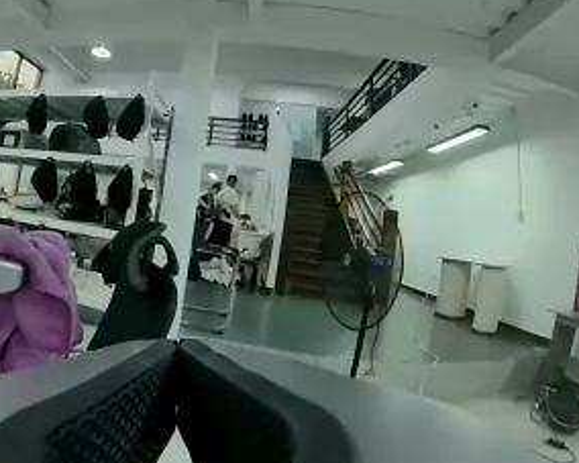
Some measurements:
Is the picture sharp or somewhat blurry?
The picture is somewhat soft and blurry, with little fine detail in the background.
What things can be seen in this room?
There is a standing fan, a staircase, shelves holding dark items, a black chair, purple fabric, some people and ceiling lights.
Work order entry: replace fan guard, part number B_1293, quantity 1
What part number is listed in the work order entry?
The part number listed is B_1293.
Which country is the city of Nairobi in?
Kenya
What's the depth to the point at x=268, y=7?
roughly 209 cm
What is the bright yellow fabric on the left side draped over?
The fabric on the left is purple, not yellow.
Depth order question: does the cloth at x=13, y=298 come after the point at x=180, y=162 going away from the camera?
no
